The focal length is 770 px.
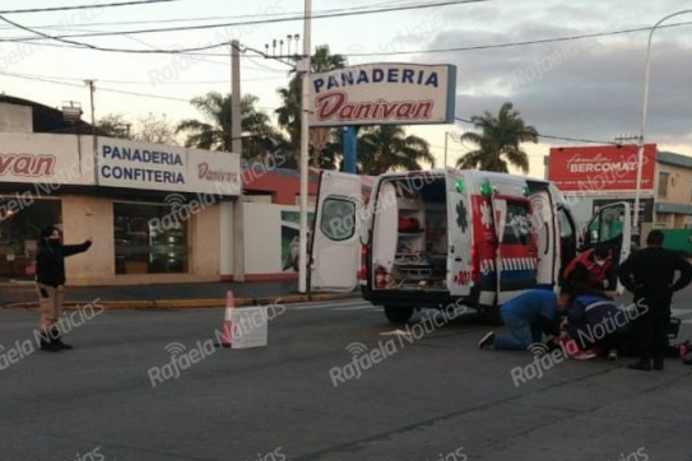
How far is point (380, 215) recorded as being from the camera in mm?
12914

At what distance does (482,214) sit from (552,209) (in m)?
2.00

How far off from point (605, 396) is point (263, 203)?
20.2 m

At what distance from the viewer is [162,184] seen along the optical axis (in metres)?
22.0

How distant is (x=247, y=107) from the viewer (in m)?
40.9

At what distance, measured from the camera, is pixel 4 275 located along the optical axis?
21158mm

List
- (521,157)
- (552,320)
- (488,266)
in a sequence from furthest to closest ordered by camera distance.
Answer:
1. (521,157)
2. (488,266)
3. (552,320)

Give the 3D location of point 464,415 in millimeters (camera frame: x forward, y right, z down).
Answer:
(6772, 1043, 1632)

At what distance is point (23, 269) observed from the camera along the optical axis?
21213 millimetres

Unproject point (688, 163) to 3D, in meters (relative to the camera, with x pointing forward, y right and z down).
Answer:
(56.66, 25.39, -4.96)

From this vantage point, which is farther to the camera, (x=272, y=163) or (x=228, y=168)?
(x=272, y=163)

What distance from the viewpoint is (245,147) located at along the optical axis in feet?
134

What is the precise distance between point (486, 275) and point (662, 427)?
5.87 meters

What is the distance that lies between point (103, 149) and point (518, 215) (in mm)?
12213

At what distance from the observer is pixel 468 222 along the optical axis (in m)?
12.1

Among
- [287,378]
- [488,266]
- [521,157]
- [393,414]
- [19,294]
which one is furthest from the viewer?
[521,157]

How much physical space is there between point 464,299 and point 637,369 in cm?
344

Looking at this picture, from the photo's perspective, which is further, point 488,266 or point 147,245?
point 147,245

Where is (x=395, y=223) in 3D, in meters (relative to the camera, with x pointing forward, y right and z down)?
(13.12, 0.85, -0.12)

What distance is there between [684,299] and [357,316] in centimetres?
978

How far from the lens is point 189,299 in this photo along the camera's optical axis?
18.1 metres

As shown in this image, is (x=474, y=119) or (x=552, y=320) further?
(x=474, y=119)

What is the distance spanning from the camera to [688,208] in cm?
5724
